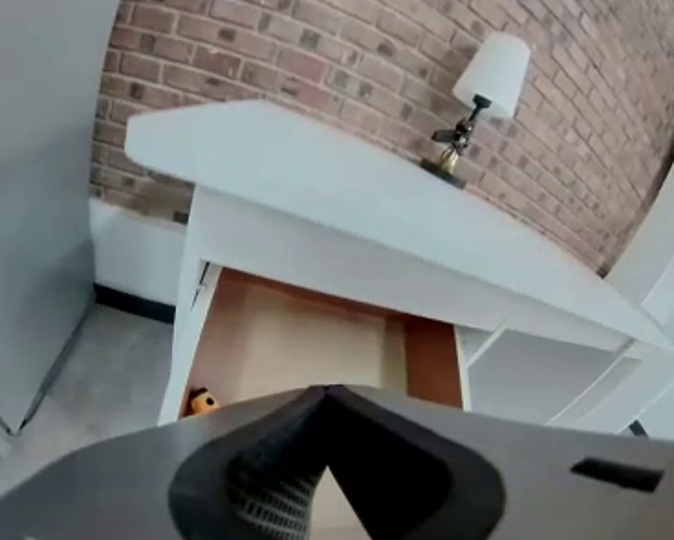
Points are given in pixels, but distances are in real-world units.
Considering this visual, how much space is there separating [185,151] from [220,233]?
76mm

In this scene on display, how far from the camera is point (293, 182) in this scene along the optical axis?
12.0 cm

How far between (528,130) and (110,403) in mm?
1432

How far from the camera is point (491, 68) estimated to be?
0.493 metres

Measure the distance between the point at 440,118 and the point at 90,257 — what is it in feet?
3.532

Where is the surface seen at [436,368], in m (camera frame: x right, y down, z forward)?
(0.126, 0.126, 0.334)

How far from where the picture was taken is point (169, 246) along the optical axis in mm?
715

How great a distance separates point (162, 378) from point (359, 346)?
0.650 meters

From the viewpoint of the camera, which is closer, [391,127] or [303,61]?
[303,61]

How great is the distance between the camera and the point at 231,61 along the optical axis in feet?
1.654

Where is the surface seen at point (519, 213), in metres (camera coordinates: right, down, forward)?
(0.660, -0.196, 0.895)

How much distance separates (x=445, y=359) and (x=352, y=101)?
0.601m

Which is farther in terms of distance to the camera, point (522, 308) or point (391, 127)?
point (391, 127)

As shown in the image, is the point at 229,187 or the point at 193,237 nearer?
the point at 229,187

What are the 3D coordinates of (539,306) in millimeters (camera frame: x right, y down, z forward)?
(224, 43, 272)

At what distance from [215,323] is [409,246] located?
259 millimetres

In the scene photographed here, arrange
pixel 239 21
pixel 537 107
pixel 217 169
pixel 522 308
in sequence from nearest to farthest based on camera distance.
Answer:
1. pixel 217 169
2. pixel 522 308
3. pixel 239 21
4. pixel 537 107

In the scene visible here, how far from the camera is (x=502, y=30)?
1.743 ft

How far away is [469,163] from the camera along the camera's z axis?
29.74 inches

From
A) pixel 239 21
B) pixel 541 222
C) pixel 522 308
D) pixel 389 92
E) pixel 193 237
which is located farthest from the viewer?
pixel 541 222

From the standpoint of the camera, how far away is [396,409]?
83mm

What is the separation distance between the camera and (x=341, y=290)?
21.2cm

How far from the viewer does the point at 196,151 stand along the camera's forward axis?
10.1 centimetres
